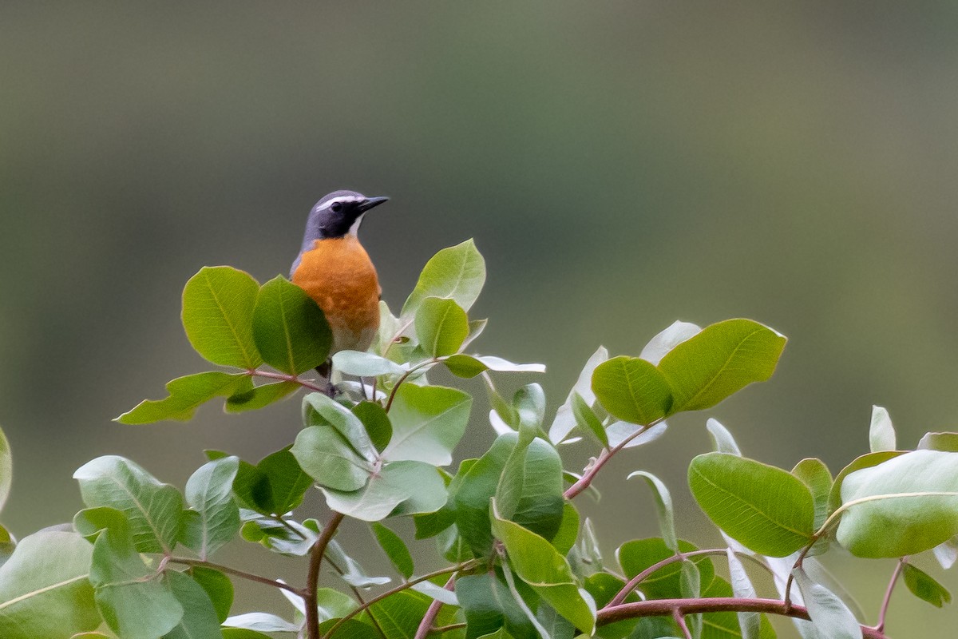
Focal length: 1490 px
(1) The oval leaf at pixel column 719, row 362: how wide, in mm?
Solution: 29 mm
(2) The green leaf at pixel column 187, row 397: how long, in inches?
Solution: 2.3 in
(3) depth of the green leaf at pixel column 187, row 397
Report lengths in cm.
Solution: 64.1 cm
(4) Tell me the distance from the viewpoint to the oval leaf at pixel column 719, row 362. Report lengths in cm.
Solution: 60.5 cm
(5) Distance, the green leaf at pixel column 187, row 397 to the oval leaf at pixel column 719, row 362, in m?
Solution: 0.226 m
